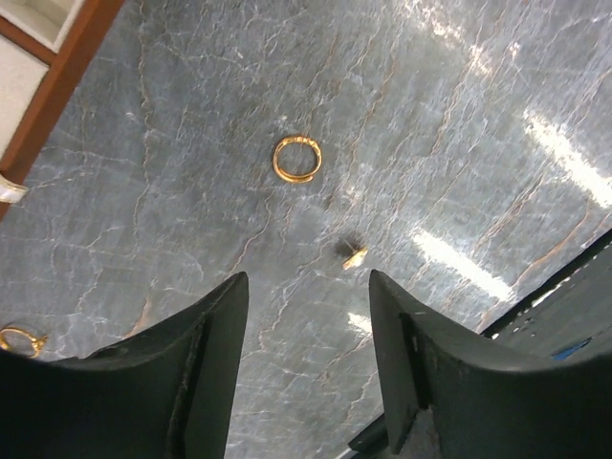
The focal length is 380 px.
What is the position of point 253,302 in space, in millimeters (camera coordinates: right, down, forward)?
(-30, 38, 198)

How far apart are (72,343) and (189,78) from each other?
153mm

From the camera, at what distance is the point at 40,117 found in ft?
0.391

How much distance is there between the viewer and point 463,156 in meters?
0.169

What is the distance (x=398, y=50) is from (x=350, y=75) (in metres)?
0.020

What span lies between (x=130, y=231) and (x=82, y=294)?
0.045 m

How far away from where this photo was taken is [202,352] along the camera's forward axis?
8.8 cm

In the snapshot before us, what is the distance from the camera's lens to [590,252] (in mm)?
213

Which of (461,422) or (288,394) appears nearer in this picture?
(461,422)

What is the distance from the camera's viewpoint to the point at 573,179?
184mm

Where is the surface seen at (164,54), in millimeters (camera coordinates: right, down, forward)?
(-52, -62, 131)

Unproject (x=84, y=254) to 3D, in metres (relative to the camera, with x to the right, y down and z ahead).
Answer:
(-0.103, 0.011, 0.169)

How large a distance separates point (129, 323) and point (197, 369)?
0.130 meters

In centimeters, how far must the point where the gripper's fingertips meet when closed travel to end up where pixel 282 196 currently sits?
4.0

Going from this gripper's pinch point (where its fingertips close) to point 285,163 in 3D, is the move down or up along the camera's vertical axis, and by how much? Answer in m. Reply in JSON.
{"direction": "up", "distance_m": 0.047}

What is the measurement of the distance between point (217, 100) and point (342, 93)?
4.8cm

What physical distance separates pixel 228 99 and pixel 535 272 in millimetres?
191

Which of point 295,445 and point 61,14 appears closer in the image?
point 61,14

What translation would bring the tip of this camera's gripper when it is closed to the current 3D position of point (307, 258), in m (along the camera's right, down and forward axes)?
(-0.001, -0.005, 0.038)

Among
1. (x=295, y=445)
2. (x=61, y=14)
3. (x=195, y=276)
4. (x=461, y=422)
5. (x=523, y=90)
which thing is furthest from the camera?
(x=295, y=445)

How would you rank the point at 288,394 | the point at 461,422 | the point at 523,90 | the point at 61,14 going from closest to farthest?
the point at 461,422, the point at 61,14, the point at 523,90, the point at 288,394

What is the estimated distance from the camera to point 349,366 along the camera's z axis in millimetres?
237

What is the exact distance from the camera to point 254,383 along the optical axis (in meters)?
0.234

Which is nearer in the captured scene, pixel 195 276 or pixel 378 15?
pixel 378 15

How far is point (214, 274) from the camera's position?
0.185 metres

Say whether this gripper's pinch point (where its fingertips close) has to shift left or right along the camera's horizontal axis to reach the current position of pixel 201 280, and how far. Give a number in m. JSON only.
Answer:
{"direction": "left", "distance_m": 0.053}

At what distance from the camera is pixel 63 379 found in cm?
4.4
